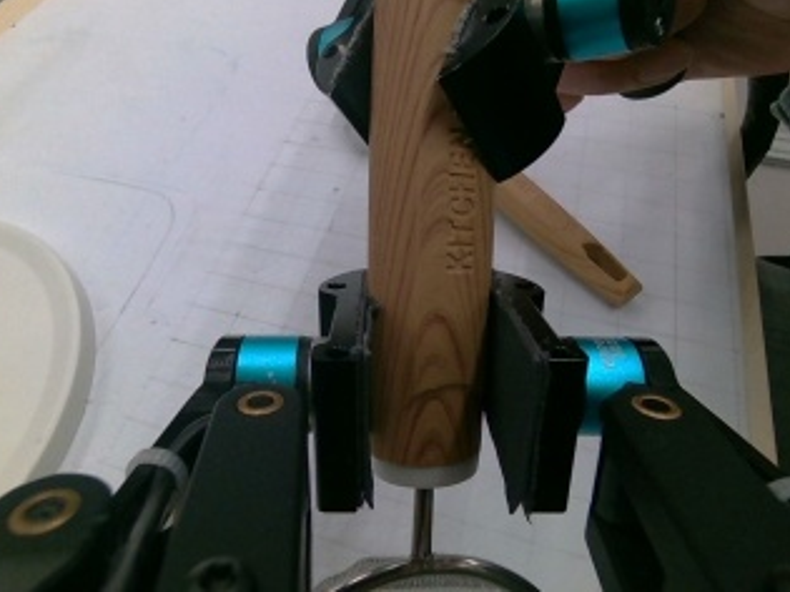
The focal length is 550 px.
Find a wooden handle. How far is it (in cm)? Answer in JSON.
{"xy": [425, 254], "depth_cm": 8.0}
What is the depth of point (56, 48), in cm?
38.9
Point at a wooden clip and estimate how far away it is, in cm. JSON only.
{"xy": [570, 242], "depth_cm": 24.4}
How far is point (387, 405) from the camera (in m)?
0.083
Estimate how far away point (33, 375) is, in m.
0.231
